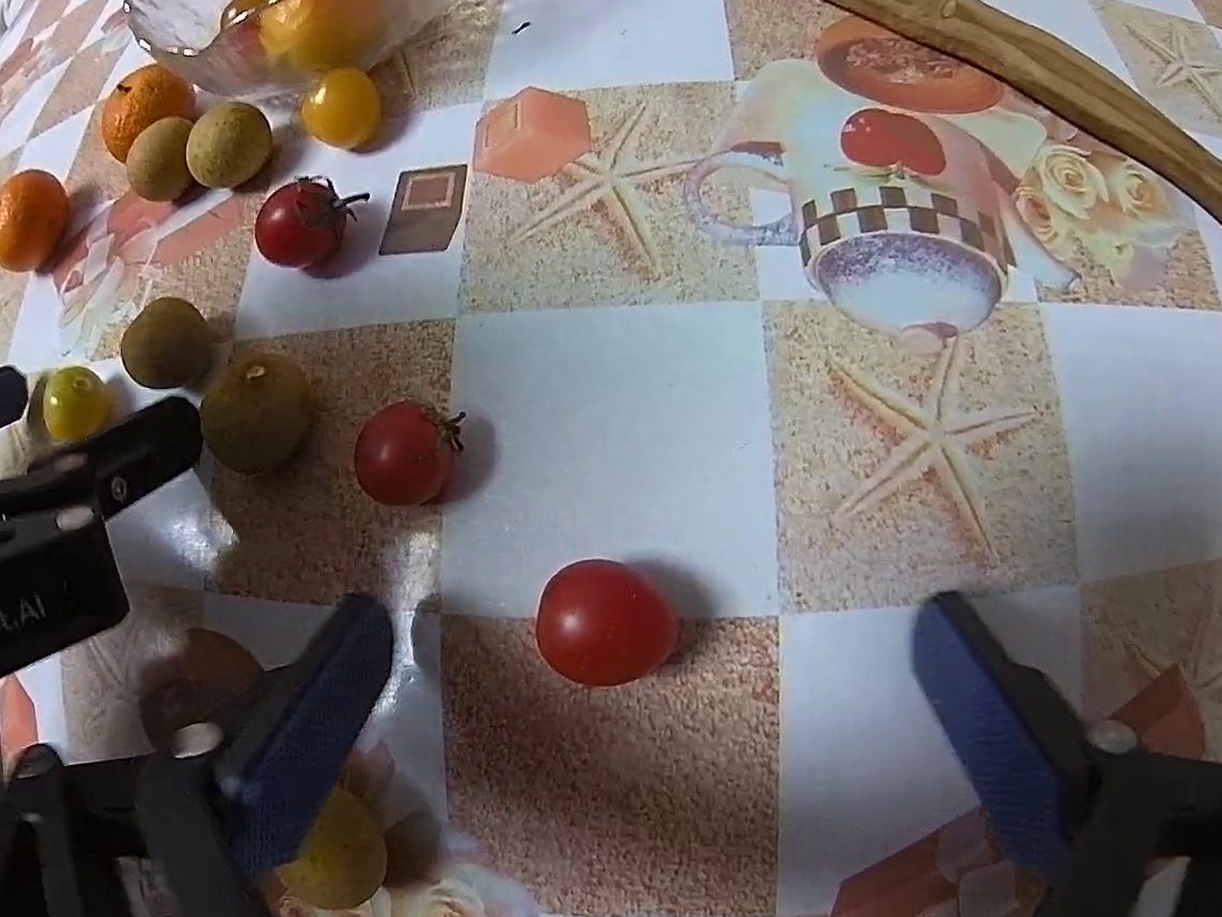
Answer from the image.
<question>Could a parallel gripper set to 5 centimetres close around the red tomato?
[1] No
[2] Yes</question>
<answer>[2]</answer>
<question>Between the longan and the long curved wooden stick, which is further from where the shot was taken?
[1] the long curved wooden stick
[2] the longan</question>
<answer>[1]</answer>
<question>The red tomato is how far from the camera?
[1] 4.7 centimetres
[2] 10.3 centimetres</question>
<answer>[2]</answer>
